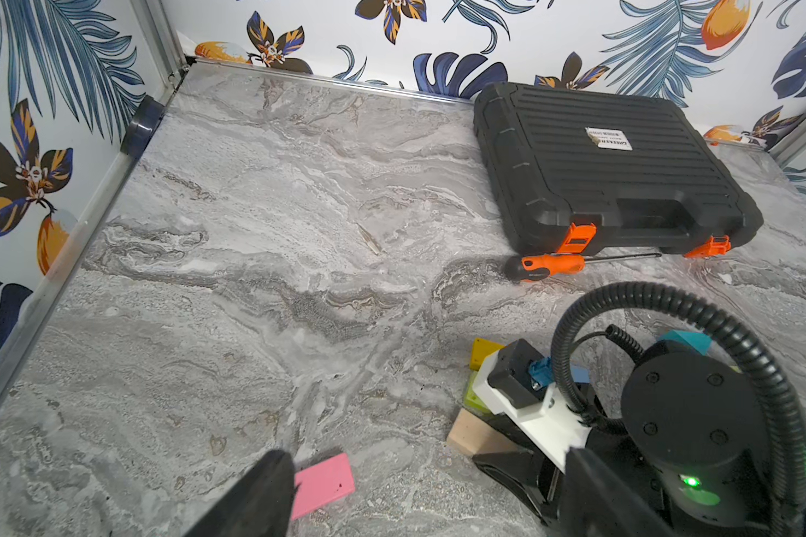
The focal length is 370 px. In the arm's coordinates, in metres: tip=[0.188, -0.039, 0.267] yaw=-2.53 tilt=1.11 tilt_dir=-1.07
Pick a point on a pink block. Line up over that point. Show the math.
Pink block: pixel (323, 482)
Going straight down, the gripper lands at: (366, 525)
Offset right in the picture ~ -0.038 m
Offset up in the picture ~ 0.027 m
Picture right, in the arm's axes = (cos(yaw), sin(yaw)) = (cos(-2.53), sin(-2.53)) = (-0.819, -0.574)
Picture up, in the arm's axes = (-sin(yaw), cos(yaw)) = (0.574, -0.819)
Move = offset right * picture right + offset up * picture up = -0.038 * (-0.819, -0.574) + 0.027 * (0.574, -0.819) = (0.047, 0.000) m
New position = tip + move = (0.188, -0.039) + (0.047, 0.000) = (0.235, -0.039) m
Distance to move = sqrt(0.047**2 + 0.000**2) = 0.047 m
Lined up before moving (within 0.02 m)? 0.047 >= 0.02, so no
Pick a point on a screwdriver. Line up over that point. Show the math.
Screwdriver: pixel (523, 269)
Going straight down, the gripper lands at: (366, 525)
Offset right in the picture ~ 0.163 m
Offset up in the picture ~ 0.240 m
Picture right, in the arm's axes = (cos(yaw), sin(yaw)) = (cos(-2.53), sin(-2.53)) = (-0.819, -0.574)
Picture up, in the arm's axes = (-sin(yaw), cos(yaw)) = (0.574, -0.819)
Move = offset right * picture right + offset up * picture up = 0.163 * (-0.819, -0.574) + 0.240 * (0.574, -0.819) = (0.004, -0.290) m
New position = tip + move = (0.188, -0.039) + (0.004, -0.290) = (0.192, -0.329) m
Distance to move = sqrt(0.004**2 + (-0.290)**2) = 0.290 m
Lined up before moving (within 0.02 m)? 0.290 >= 0.02, so no
